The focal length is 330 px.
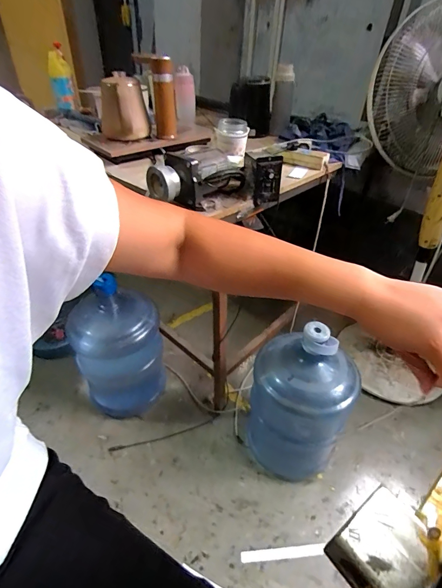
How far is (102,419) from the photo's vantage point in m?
1.043

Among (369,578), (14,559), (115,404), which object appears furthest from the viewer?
(115,404)

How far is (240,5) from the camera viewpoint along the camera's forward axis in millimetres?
1443

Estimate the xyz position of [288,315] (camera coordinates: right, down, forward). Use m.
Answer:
(0.230, 0.074, 1.128)

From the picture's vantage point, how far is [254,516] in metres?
0.847

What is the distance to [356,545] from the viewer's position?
215 mm

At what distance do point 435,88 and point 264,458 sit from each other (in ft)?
3.522

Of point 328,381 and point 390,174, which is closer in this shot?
point 328,381

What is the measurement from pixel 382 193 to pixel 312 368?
0.883 metres

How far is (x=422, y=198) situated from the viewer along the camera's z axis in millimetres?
1246

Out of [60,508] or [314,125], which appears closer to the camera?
[60,508]

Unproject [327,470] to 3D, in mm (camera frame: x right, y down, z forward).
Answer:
(305, 506, 952)

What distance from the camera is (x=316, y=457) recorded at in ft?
2.750

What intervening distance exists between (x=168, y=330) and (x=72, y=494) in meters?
0.728

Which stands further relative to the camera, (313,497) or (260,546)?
(313,497)

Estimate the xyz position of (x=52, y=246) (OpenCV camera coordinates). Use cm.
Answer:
(-12.1, -3.4, 24.0)

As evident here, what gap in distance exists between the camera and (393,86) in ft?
2.982

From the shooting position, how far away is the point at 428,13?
867mm

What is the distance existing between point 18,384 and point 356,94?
1.570 meters

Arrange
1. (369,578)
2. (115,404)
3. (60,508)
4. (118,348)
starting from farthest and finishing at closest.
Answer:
1. (115,404)
2. (118,348)
3. (60,508)
4. (369,578)

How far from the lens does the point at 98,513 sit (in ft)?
1.345

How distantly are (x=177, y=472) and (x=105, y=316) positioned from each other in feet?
1.589

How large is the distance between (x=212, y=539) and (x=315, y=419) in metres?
0.406
